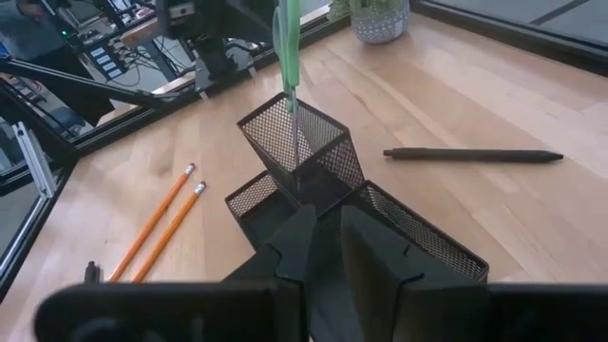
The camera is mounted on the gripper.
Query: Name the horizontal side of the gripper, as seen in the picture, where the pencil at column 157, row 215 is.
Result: left
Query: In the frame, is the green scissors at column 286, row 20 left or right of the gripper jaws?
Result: left
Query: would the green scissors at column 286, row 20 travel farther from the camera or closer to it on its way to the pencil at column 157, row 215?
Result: farther
